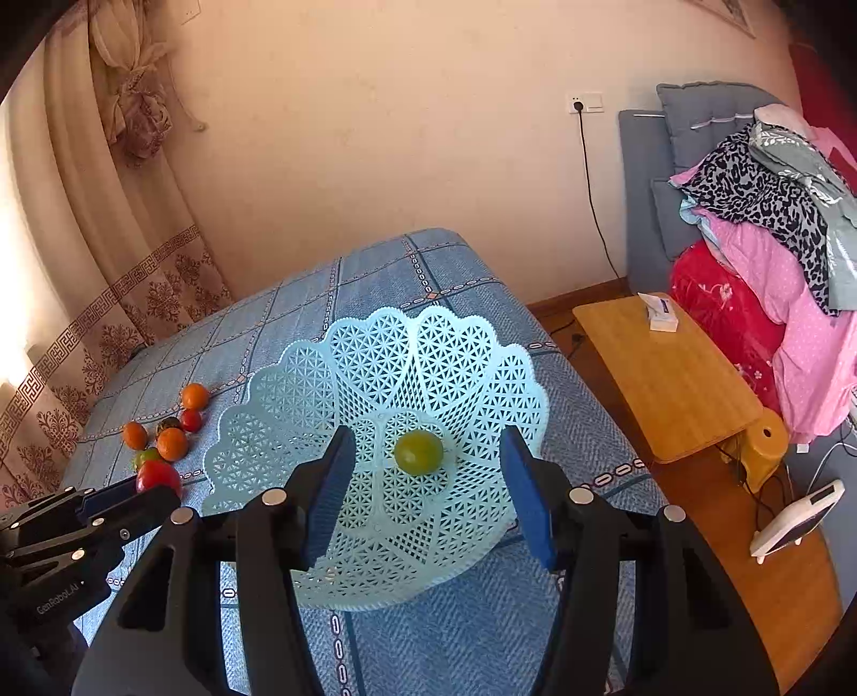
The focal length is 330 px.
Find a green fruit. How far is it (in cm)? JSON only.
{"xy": [418, 453], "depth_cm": 18.3}
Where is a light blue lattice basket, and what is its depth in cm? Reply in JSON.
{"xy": [385, 375], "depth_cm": 26.3}
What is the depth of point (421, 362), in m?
0.253
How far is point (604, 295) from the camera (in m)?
1.391
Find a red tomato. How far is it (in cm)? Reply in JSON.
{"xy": [156, 472], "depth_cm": 11.6}
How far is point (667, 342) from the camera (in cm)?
75.7
